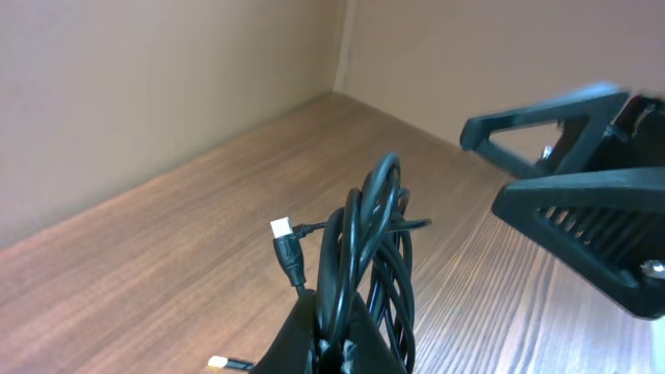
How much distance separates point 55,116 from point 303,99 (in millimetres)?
553

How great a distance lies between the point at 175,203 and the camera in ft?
1.90

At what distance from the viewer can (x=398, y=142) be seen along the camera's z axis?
825 millimetres

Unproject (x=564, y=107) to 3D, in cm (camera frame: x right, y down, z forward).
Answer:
(12.0, -4.2, 17.3)

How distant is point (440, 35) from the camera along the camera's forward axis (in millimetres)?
758

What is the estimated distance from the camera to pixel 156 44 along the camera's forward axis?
0.52m

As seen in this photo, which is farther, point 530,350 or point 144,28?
point 144,28

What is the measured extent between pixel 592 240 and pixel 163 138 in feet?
2.11

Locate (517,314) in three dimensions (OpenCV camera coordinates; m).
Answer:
(0.279, 0.191, 0.505)

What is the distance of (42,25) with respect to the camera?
40.1 centimetres

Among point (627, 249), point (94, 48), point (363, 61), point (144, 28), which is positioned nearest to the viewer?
point (627, 249)

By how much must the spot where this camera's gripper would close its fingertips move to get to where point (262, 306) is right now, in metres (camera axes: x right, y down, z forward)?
(-0.096, 0.129, 0.364)

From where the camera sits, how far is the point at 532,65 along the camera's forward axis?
26.61 inches

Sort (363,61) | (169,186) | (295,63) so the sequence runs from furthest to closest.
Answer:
(363,61), (295,63), (169,186)

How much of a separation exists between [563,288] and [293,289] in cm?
44.7

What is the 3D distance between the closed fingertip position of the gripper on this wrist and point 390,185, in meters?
0.04

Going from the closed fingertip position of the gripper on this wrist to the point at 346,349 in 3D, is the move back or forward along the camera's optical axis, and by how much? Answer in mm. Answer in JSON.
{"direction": "back", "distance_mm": 32}

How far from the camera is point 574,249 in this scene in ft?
0.45

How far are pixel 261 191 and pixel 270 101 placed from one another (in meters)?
0.27

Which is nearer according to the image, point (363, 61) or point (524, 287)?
point (524, 287)

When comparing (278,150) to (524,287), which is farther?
(278,150)

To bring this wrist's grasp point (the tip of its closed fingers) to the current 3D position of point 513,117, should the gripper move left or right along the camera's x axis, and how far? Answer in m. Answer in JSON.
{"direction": "right", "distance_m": 0.096}

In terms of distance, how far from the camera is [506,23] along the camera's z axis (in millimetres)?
671

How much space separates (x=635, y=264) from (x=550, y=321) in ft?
1.49

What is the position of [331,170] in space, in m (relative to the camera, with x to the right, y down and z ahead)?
(-0.003, -0.035, 0.704)

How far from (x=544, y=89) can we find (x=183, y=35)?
694mm

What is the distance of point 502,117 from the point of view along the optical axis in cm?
17.7
